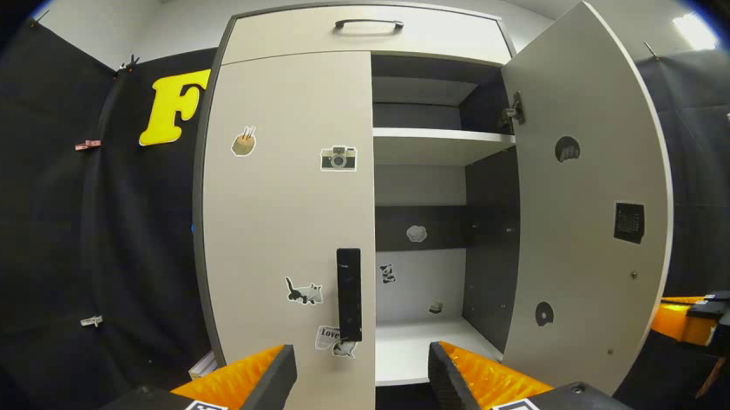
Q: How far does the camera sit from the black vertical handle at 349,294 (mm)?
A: Close to 339 millimeters.
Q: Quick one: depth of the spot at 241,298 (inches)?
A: Roughly 14.5 inches from the viewpoint.
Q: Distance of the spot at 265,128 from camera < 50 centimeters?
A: Yes.
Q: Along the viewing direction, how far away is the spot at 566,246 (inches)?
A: The spot at 566,246 sits about 10.9 inches away.
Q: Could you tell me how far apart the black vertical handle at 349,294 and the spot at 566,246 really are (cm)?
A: Just about 28.4 centimeters.
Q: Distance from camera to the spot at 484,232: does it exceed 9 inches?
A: Yes.
